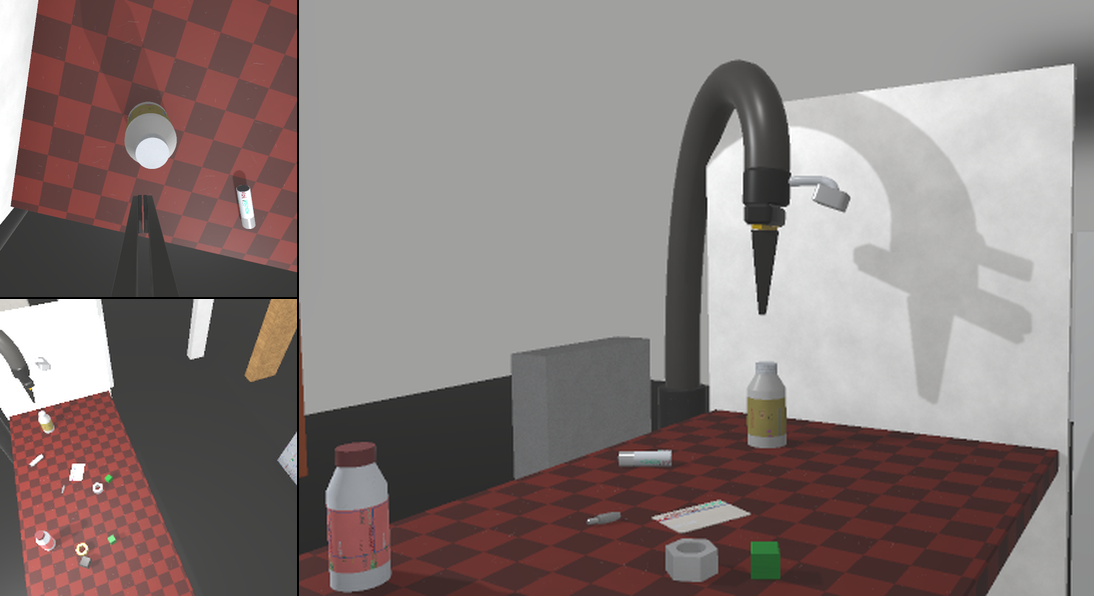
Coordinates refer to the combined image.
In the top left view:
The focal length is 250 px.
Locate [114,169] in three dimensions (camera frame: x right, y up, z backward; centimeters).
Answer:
(-4.8, -2.9, -34.9)

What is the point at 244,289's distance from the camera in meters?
1.54

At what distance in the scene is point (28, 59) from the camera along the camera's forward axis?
0.29 meters

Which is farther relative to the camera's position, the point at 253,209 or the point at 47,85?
the point at 253,209

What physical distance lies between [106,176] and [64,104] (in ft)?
0.37

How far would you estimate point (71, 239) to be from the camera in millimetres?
1367

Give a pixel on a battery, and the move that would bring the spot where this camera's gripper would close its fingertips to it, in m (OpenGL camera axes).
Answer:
(245,206), offset (0.141, -0.048, -0.192)

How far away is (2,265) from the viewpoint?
4.633 feet

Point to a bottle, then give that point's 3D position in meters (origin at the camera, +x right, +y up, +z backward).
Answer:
(150, 135), at (0.001, 0.011, -0.224)

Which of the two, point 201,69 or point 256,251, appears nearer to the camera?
point 201,69

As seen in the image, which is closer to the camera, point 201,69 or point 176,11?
point 176,11

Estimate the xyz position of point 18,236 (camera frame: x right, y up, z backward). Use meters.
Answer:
(-0.703, -0.472, -1.346)

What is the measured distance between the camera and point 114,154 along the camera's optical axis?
1.120 ft

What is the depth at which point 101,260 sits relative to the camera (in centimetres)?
142.4

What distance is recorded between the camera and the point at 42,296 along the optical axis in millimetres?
1507

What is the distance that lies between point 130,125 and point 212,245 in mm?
263

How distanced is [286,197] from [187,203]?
0.15m

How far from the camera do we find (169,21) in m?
0.29

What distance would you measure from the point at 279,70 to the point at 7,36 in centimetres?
30.2
